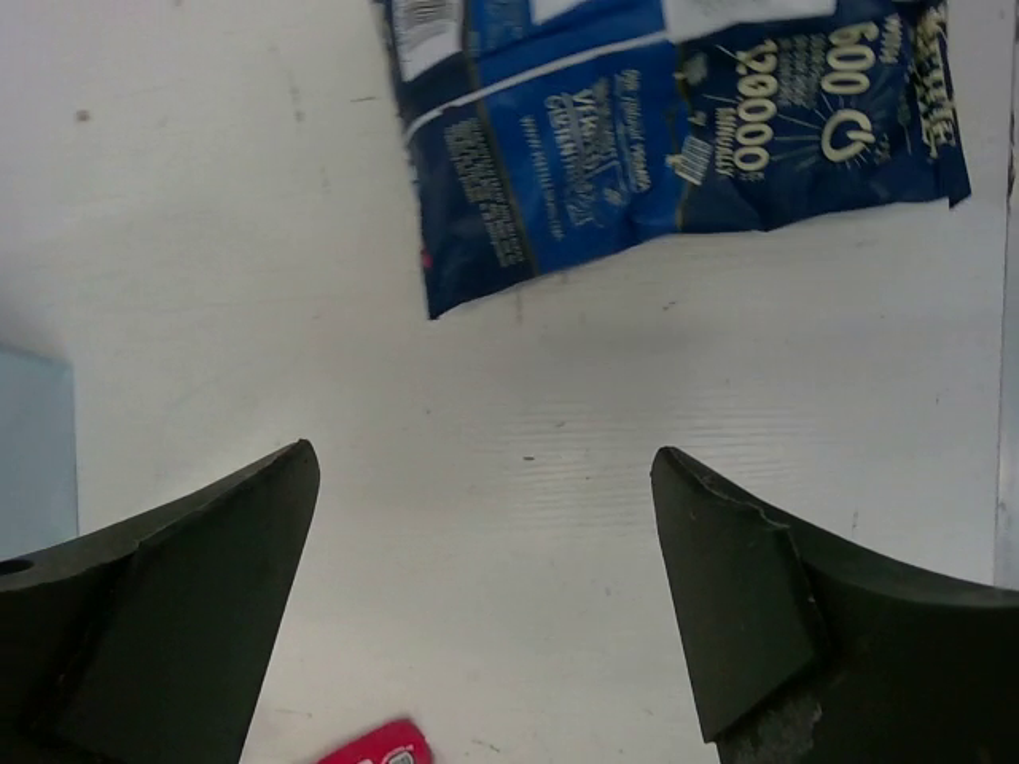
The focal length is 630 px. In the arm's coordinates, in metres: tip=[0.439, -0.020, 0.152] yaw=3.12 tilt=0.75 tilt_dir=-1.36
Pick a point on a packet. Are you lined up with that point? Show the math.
Packet: pixel (575, 134)
Spot straight below the gripper: (558, 381)
Offset right in the image ≈ 0.011 m
Offset up in the image ≈ 0.092 m
Image right, in the arm's axes = (cos(yaw), sin(yaw)) = (cos(3.12), sin(3.12)) = (-1.000, 0.022)
Image up, in the arm's axes = (-sin(yaw), cos(yaw)) = (-0.022, -1.000)
Move = offset right × image right + offset up × image up = 0.011 × (-1.000, 0.022) + 0.092 × (-0.022, -1.000) = (-0.013, -0.092) m
New position = tip + move = (0.439, -0.020) + (-0.013, -0.092) = (0.426, -0.112) m
Distance to move = √((-0.013)² + (-0.092)²) = 0.093 m
Lined up (within 0.02 m)? 0.093 ≥ 0.02, so no
